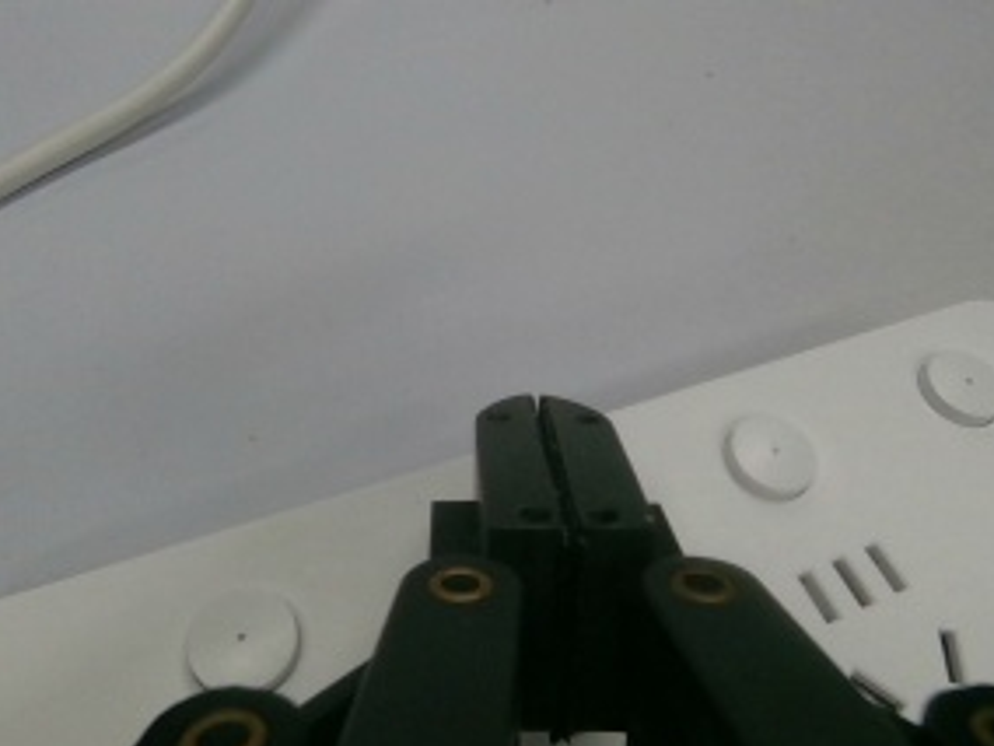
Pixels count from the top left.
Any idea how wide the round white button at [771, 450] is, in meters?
0.014 m
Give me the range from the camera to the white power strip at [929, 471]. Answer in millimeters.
123 mm
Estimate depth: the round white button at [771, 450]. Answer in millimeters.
120 mm
